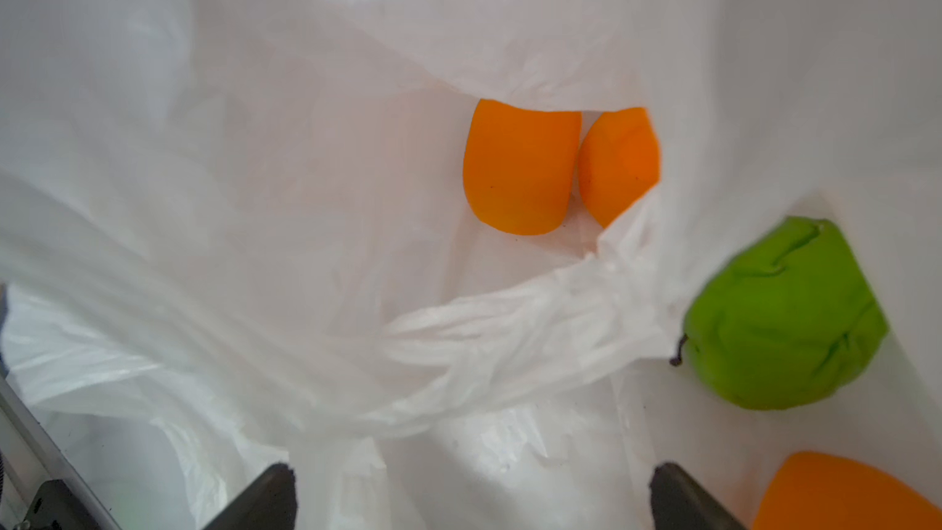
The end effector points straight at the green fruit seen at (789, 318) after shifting 0.107 m to the right and 0.008 m up.
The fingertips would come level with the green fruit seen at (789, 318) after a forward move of 0.049 m.
